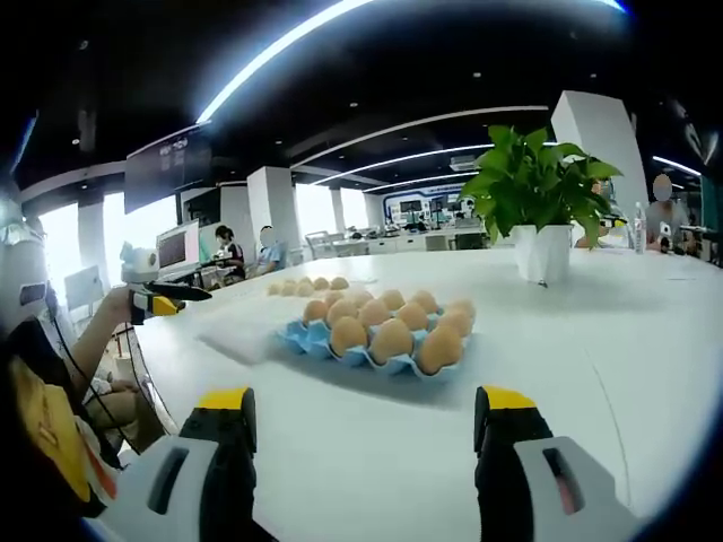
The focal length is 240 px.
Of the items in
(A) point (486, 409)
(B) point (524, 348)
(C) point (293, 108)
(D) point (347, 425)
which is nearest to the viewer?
(A) point (486, 409)

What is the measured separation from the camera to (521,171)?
35.4 centimetres

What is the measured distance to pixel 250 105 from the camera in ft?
6.630

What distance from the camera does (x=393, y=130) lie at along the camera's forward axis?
132.88 inches

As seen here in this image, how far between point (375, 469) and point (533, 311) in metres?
0.327

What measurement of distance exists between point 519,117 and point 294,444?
4566 mm

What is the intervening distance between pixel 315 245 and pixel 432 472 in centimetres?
325.6

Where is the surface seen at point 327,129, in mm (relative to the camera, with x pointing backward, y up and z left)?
(-3098, 2278, 590)

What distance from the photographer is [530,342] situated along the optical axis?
22.7 centimetres

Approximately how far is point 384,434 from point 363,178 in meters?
5.531

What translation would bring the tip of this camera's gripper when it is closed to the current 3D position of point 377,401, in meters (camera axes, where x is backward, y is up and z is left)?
(-0.064, -0.056, 0.000)

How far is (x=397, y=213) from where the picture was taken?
5165 mm

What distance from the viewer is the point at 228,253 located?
211.0 cm

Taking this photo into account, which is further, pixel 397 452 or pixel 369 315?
pixel 369 315

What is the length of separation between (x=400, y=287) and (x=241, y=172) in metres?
4.684

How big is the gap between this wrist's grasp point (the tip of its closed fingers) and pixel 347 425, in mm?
79

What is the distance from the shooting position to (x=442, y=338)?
0.190 meters

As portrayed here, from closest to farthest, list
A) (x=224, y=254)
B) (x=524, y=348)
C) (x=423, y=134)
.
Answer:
(x=524, y=348), (x=224, y=254), (x=423, y=134)

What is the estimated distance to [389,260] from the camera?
1.040 m

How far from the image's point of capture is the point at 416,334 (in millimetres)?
231

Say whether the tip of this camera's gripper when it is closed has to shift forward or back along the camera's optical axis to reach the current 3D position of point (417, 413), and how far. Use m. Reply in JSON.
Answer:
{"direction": "forward", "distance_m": 0.040}

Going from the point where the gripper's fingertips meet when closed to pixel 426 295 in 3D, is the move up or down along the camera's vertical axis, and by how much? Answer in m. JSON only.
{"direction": "up", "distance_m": 0.033}

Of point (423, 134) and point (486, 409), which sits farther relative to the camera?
point (423, 134)

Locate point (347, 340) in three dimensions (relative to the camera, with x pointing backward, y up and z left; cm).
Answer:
(-23.4, -6.4, 1.8)

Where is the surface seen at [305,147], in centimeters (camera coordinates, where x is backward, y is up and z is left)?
(-356.9, 225.3, 103.5)

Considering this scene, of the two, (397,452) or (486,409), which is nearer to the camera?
(486,409)

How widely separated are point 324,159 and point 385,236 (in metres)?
2.547
